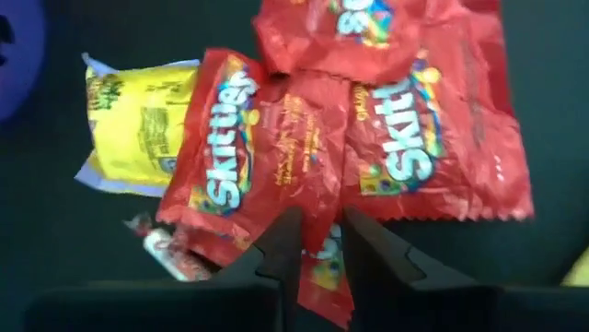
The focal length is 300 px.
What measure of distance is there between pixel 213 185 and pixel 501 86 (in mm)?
105

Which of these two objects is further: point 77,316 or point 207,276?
point 207,276

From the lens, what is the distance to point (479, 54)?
10.1 cm

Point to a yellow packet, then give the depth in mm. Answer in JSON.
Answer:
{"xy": [138, 124], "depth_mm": 145}

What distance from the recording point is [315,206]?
100mm

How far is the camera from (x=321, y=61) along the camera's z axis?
0.354 ft

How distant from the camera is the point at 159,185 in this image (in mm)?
144

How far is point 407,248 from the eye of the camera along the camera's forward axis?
7.2 centimetres

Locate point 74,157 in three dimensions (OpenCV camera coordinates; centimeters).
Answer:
(-13.9, -0.6, 18.4)

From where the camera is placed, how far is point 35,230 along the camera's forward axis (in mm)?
190

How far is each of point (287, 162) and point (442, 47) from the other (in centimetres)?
6.7

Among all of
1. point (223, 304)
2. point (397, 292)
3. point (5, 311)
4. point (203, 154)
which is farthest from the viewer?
point (5, 311)

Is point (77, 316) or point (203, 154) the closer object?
point (77, 316)

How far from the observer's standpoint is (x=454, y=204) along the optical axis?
3.70 inches

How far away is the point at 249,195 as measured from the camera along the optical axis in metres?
0.11

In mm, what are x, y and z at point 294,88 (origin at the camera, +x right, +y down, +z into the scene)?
(-1, -28, 107)

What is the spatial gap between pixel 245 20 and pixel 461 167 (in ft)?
0.39
